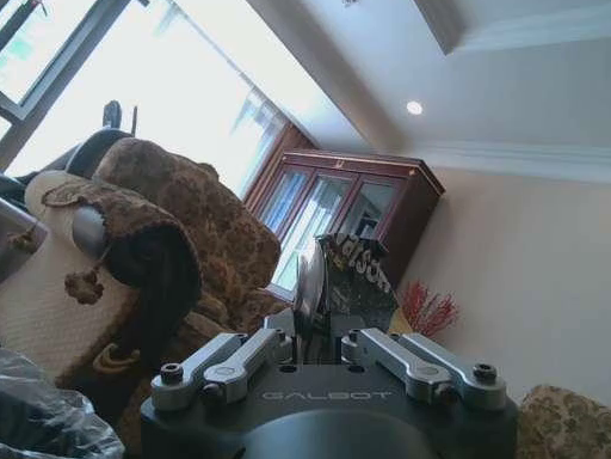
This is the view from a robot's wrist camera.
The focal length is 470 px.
Seen from the camera, the point at (47, 122) lies further off than the point at (596, 301) by about 0.6 meters.
Seen from the camera, the point at (417, 62) lies further off than the point at (543, 29) by about 0.6 meters.
Seen from the camera, the point at (19, 164) lies further off than the point at (560, 420) by about 1.0 meters.
The photo places the point at (343, 43) at a depth of 3.3 meters.
